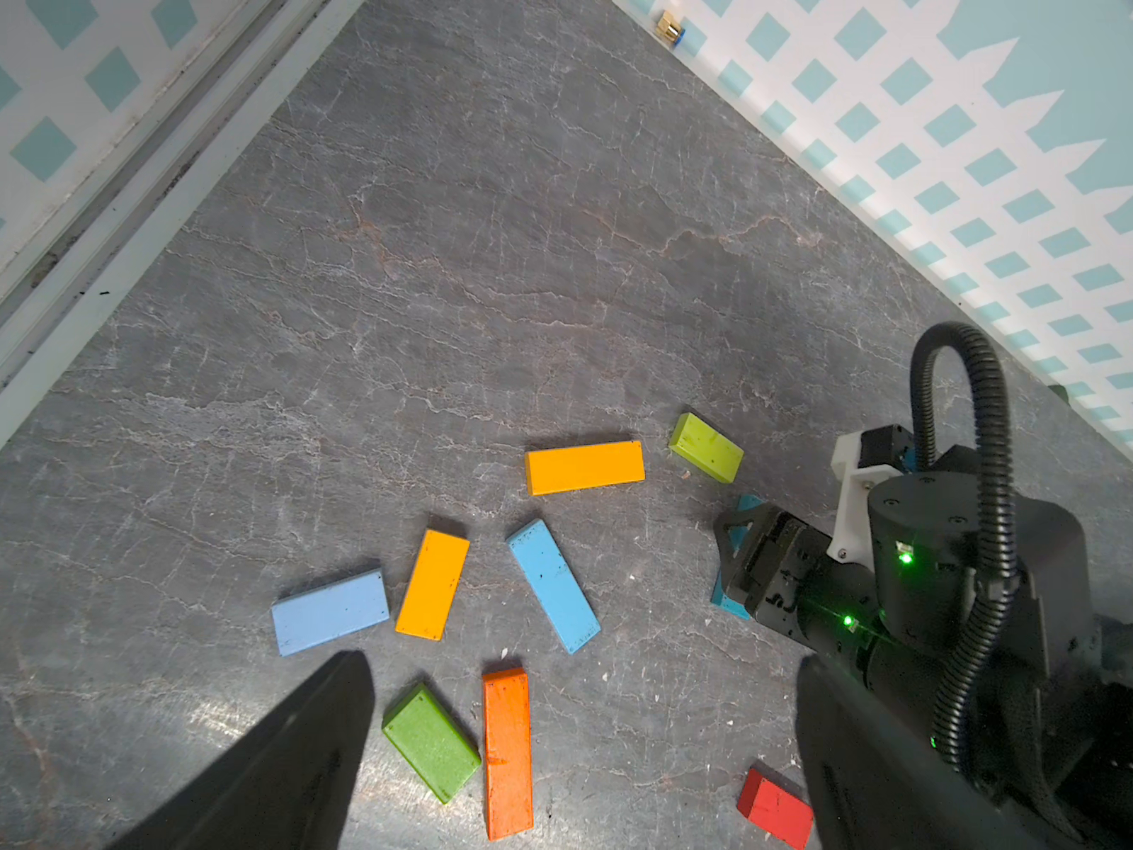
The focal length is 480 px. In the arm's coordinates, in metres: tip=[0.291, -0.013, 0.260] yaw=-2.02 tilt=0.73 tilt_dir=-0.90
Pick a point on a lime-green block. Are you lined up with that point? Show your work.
Lime-green block: pixel (425, 736)
Spot straight below the gripper: (451, 556)
Error right in the image: about -0.012 m
Error up in the image: about -0.100 m
Image right, in the arm's axes = (cos(yaw), sin(yaw)) = (cos(-2.02), sin(-2.02)) = (-0.434, -0.901)
Image up, in the arm's axes = (-sin(yaw), cos(yaw)) = (0.901, -0.434)
Move = error right * image right + error up * image up = -0.012 * (-0.434, -0.901) + (-0.100) * (0.901, -0.434) = (-0.085, 0.054) m
New position = tip + move = (0.291, -0.013) + (-0.085, 0.054) = (0.206, 0.041) m
Distance to move = sqrt((-0.085)^2 + 0.054^2) = 0.101 m
Lined up (within 0.02 m)? 0.101 >= 0.02, so no
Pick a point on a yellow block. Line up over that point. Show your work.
Yellow block: pixel (434, 582)
Spot straight below the gripper: (451, 556)
Error right in the image: about -0.010 m
Error up in the image: about -0.015 m
Image right, in the arm's axes = (cos(yaw), sin(yaw)) = (cos(-2.02), sin(-2.02)) = (-0.434, -0.901)
Image up, in the arm's axes = (-sin(yaw), cos(yaw)) = (0.901, -0.434)
Move = error right * image right + error up * image up = -0.010 * (-0.434, -0.901) + (-0.015) * (0.901, -0.434) = (-0.009, 0.016) m
New position = tip + move = (0.291, -0.013) + (-0.009, 0.016) = (0.282, 0.003) m
Distance to move = sqrt((-0.009)^2 + 0.016^2) = 0.018 m
Already lined up (within 0.02 m)? 0.018 < 0.02, so yes
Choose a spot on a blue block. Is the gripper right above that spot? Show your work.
Blue block: pixel (561, 597)
Spot straight below the gripper: (451, 556)
Error right in the image: about 0.076 m
Error up in the image: about -0.029 m
Image right, in the arm's axes = (cos(yaw), sin(yaw)) = (cos(-2.02), sin(-2.02)) = (-0.434, -0.901)
Image up, in the arm's axes = (-sin(yaw), cos(yaw)) = (0.901, -0.434)
Move = error right * image right + error up * image up = 0.076 * (-0.434, -0.901) + (-0.029) * (0.901, -0.434) = (-0.059, -0.056) m
New position = tip + move = (0.291, -0.013) + (-0.059, -0.056) = (0.232, -0.069) m
Distance to move = sqrt((-0.059)^2 + (-0.056)^2) = 0.081 m
Lined up (within 0.02 m)? 0.081 >= 0.02, so no
